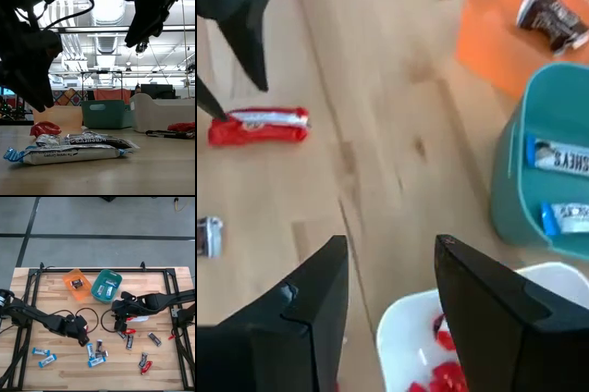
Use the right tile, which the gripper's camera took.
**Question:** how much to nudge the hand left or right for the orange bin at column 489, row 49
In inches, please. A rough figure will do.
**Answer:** 4 inches right.

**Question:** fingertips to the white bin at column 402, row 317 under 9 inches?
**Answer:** Yes.

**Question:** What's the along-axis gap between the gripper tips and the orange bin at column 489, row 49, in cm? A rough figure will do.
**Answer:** About 25 centimeters.

